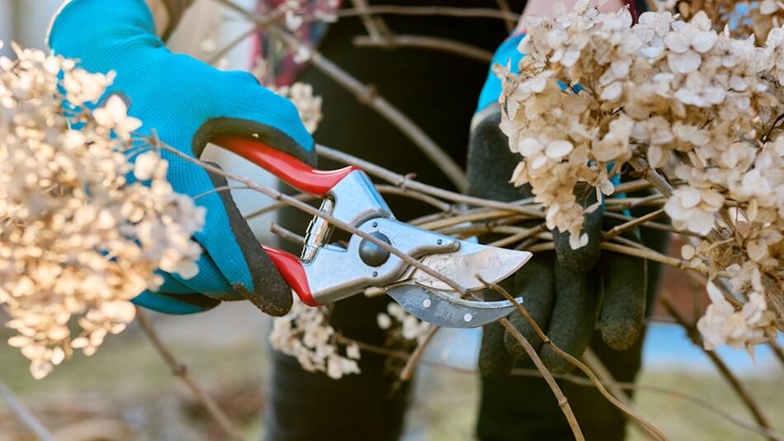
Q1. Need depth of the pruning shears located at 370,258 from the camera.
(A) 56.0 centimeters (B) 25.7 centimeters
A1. A

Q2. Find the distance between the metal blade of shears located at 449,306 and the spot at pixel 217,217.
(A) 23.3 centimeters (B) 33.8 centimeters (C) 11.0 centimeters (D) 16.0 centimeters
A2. C

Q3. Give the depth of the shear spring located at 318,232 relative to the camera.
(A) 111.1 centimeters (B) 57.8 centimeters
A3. B

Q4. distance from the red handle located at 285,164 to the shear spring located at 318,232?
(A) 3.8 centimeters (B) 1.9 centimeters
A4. A

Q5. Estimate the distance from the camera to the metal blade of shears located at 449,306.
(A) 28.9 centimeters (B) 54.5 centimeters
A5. B

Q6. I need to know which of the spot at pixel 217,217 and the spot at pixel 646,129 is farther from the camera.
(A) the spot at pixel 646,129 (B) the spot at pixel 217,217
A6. B

